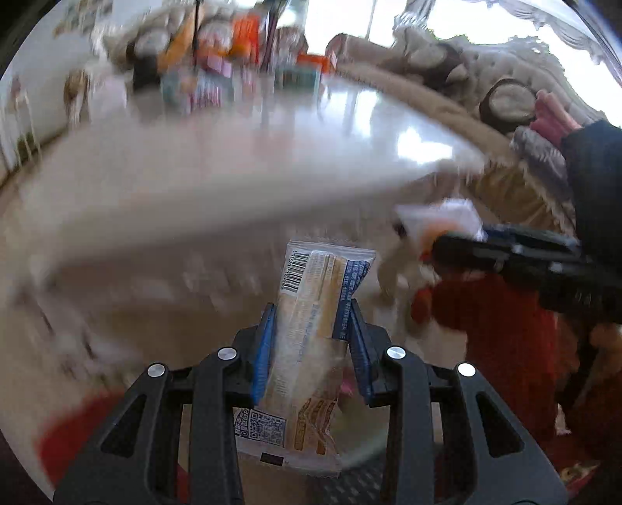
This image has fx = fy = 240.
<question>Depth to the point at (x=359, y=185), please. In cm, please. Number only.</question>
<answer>21</answer>
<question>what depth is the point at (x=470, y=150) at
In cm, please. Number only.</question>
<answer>34</answer>
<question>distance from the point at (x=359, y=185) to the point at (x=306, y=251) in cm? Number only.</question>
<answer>11</answer>
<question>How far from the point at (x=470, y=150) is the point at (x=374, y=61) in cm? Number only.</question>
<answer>139</answer>
